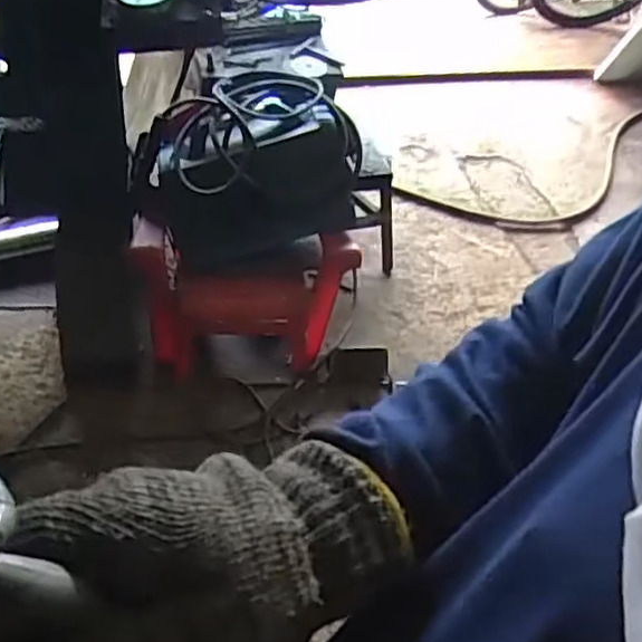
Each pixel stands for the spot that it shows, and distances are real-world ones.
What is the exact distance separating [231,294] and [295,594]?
1.22 meters

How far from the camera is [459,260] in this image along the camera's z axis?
195.7 cm

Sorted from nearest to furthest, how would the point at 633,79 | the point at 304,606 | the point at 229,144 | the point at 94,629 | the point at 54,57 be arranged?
the point at 94,629 → the point at 304,606 → the point at 54,57 → the point at 229,144 → the point at 633,79

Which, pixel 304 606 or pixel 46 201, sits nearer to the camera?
pixel 304 606

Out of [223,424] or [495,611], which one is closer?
[495,611]

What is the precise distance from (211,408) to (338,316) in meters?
0.42

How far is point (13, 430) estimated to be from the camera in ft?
4.75

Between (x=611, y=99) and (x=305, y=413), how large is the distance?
5.465 feet

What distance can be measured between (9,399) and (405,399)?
1331 millimetres

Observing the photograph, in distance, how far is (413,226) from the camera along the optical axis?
79.35 inches

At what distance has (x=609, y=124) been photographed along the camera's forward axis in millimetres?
2398

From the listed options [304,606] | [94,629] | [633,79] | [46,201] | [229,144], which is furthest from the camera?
[633,79]

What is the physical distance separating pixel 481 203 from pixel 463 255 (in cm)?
23.6

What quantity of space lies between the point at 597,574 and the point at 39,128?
1.39 m

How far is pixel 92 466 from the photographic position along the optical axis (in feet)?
4.79

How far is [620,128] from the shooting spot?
2.39 m

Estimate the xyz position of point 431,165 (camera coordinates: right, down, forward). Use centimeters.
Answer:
(33.7, -47.6, 220.7)

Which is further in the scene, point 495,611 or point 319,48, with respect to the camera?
point 319,48

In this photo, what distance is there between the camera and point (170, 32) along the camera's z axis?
110.0 cm

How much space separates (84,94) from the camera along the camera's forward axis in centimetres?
134.4

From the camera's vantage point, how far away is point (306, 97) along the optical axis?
1409mm

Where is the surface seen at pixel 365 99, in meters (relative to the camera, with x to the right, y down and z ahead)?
(0.138, -0.681, 2.189)

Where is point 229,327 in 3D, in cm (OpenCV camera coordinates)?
(-19.2, 1.4, 150.6)
